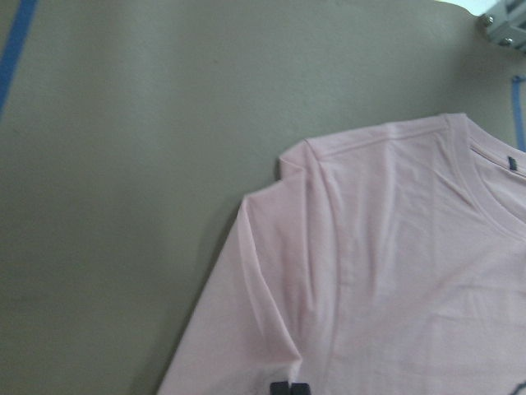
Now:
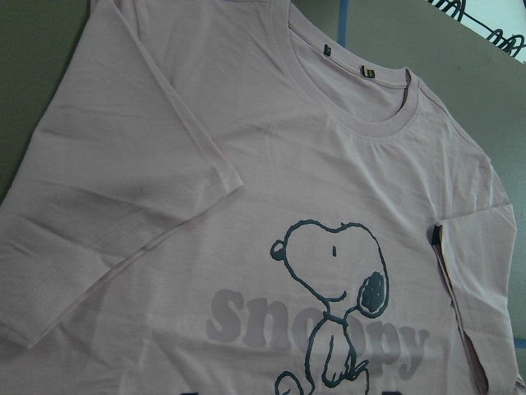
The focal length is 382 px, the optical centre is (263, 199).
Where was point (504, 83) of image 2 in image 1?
out of view
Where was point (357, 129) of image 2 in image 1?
out of view
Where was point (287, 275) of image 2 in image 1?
out of view
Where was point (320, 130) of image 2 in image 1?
[521, 266]
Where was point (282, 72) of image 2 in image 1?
[472, 206]
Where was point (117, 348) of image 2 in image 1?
out of view
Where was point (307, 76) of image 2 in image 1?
[498, 202]
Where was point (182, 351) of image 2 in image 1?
out of view
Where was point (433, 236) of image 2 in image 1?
out of view
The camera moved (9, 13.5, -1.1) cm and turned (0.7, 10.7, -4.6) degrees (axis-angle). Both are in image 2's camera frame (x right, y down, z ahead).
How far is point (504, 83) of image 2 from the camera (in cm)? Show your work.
Same point in image 1: out of view, so can't triangulate
Estimated depth ≈ 53.2 cm
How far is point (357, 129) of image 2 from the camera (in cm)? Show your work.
Same point in image 1: out of view, so can't triangulate
Estimated depth ≈ 37.0 cm
